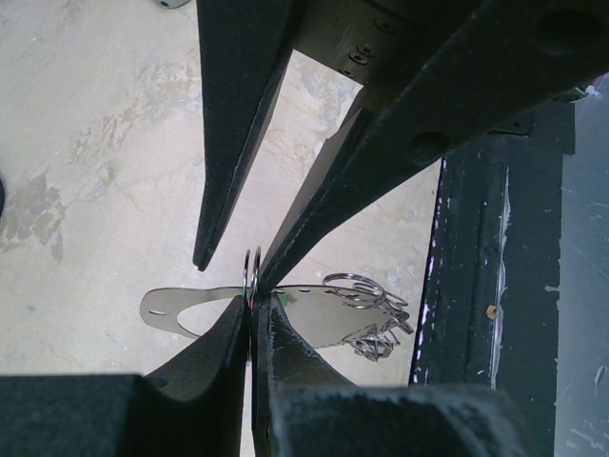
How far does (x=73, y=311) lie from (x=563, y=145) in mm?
520

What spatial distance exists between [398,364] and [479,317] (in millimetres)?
82

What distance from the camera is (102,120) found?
48.0cm

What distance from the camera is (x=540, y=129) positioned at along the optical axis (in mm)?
437

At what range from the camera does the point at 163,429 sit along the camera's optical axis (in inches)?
1.64

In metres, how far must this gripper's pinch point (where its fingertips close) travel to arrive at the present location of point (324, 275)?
0.248

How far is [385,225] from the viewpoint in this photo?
411mm

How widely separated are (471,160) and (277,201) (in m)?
0.204

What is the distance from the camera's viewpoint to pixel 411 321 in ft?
1.227

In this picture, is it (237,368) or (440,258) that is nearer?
(237,368)

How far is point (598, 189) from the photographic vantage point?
0.407m

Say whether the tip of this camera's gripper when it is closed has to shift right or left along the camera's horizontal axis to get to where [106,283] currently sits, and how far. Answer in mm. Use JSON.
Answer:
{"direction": "left", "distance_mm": 183}

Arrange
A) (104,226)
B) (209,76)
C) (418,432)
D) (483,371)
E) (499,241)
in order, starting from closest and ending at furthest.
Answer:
(418,432), (209,76), (483,371), (499,241), (104,226)

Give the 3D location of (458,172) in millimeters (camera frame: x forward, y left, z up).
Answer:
(427, -156, 57)

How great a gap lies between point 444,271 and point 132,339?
0.300 meters

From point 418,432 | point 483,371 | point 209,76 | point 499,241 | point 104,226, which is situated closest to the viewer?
point 418,432

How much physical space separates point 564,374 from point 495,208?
156 millimetres

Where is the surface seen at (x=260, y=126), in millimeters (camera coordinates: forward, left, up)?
(96, 11, 24)

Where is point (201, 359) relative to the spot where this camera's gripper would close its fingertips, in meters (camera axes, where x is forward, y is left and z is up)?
(-0.062, 0.005, -0.002)

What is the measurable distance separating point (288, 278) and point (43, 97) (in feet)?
1.309

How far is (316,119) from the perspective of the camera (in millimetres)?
465

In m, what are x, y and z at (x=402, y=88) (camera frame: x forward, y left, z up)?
(0.077, -0.018, 0.026)

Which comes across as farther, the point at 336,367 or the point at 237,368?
the point at 336,367

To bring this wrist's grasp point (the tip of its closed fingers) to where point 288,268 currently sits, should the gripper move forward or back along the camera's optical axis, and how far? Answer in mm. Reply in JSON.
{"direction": "back", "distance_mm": 23}

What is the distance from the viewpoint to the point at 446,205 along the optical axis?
1.357 feet

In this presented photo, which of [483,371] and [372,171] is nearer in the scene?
[372,171]

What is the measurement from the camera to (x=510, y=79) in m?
0.068
